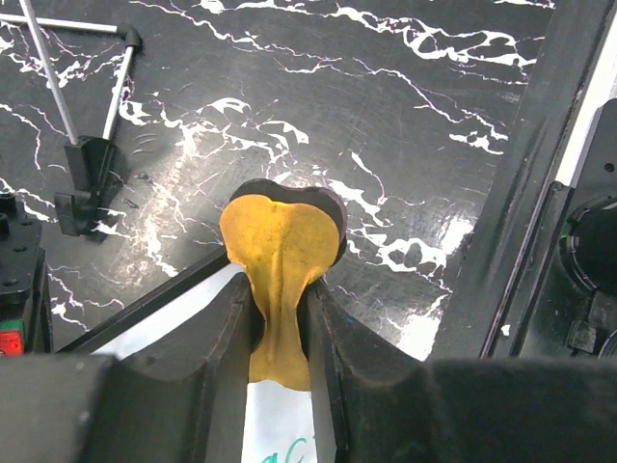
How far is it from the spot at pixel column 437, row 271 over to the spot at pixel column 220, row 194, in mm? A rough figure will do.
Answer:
157 millimeters
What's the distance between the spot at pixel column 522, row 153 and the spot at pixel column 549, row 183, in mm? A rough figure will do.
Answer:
27 millimeters
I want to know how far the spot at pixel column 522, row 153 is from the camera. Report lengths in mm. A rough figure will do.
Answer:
294 millimeters
